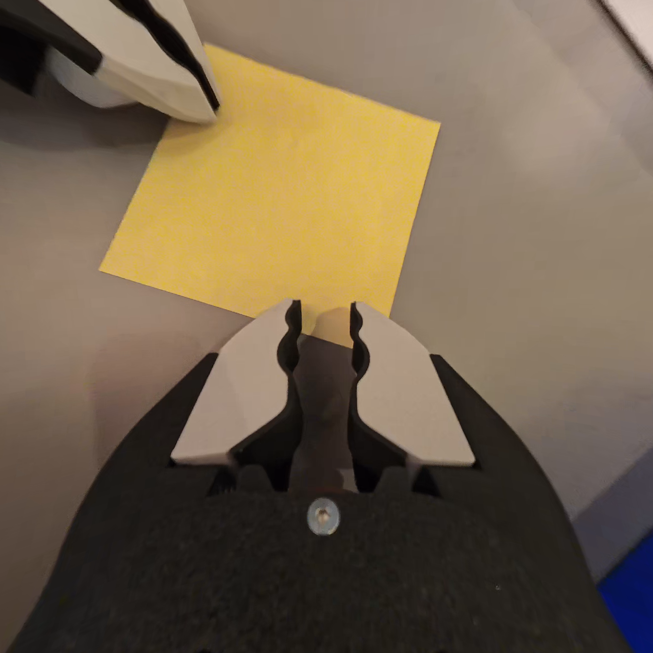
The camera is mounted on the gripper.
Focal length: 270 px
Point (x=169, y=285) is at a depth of 14.5cm.
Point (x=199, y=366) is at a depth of 8.6cm.
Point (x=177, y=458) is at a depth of 6.2cm.
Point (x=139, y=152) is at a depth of 15.4cm.
